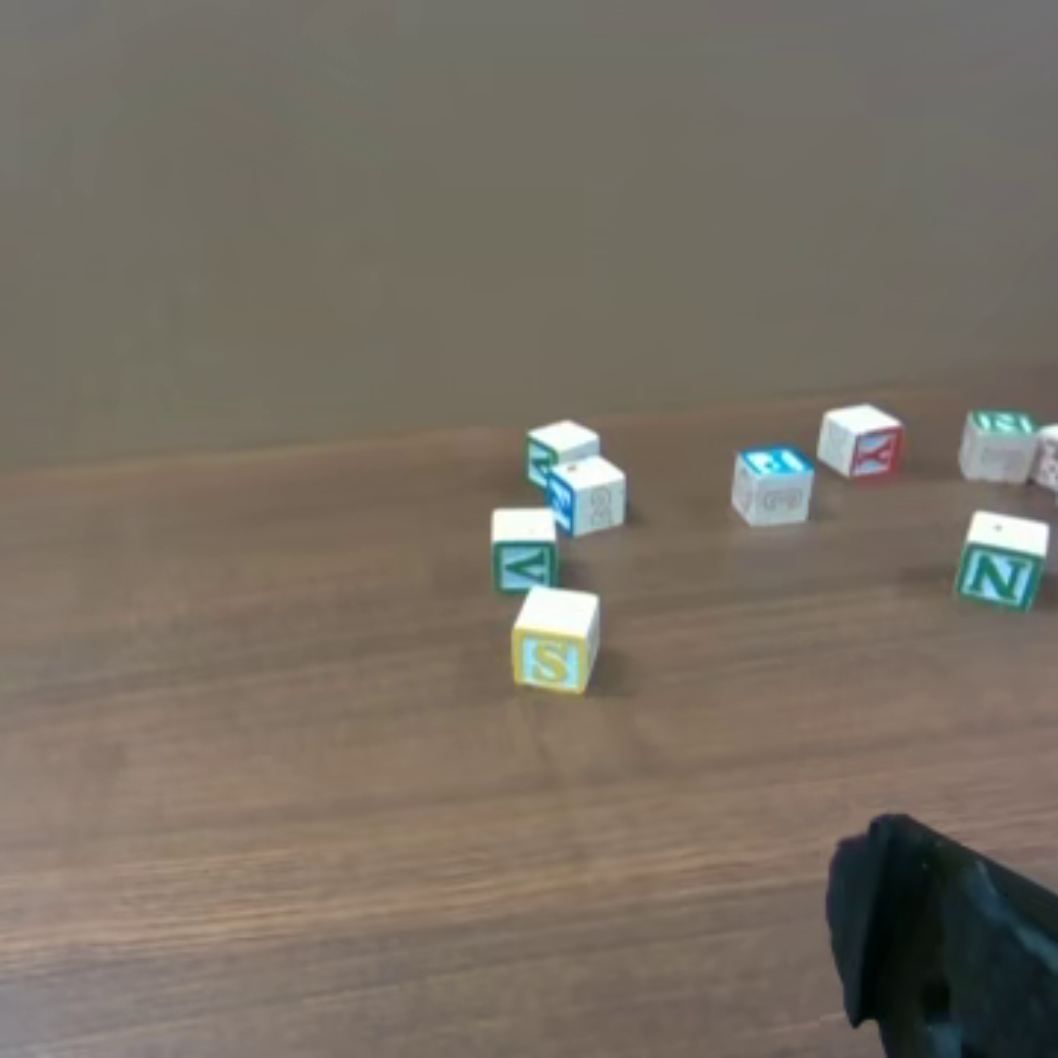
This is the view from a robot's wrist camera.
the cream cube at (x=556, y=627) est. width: 3.4 cm.
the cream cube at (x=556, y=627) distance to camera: 38.0 cm.
